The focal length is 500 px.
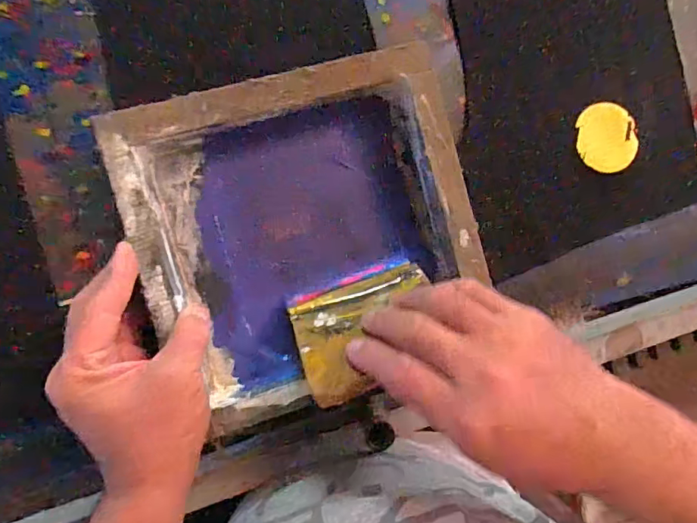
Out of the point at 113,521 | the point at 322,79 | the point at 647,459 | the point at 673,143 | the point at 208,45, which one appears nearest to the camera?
the point at 647,459

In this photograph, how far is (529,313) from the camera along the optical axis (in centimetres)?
28.9

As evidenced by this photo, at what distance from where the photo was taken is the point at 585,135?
0.430 m

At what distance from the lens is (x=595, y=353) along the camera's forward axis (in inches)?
17.84

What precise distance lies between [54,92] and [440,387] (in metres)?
0.348

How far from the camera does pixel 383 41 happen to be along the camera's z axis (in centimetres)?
40.4

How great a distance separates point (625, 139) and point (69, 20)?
1.524ft

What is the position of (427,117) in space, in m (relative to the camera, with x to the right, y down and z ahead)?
(0.058, -0.105, 0.360)

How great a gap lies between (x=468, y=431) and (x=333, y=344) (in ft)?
0.360

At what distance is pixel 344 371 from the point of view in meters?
0.313

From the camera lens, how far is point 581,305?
455mm

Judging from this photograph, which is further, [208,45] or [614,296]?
[614,296]

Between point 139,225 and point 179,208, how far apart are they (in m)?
0.051

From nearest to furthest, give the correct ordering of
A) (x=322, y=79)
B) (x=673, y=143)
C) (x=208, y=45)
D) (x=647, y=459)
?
(x=647, y=459) → (x=322, y=79) → (x=208, y=45) → (x=673, y=143)

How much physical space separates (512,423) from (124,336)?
273 millimetres

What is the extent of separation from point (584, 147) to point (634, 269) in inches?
4.87

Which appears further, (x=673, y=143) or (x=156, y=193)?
(x=673, y=143)

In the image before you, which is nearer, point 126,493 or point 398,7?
point 126,493

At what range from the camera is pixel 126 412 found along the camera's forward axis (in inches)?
11.82

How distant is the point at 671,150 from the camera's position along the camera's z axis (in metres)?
0.439

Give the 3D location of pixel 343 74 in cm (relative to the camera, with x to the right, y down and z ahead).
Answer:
(-0.3, -13.7, 36.3)

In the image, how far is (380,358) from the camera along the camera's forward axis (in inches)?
11.68

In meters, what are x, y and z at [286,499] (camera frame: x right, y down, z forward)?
(-0.045, 0.172, 0.363)
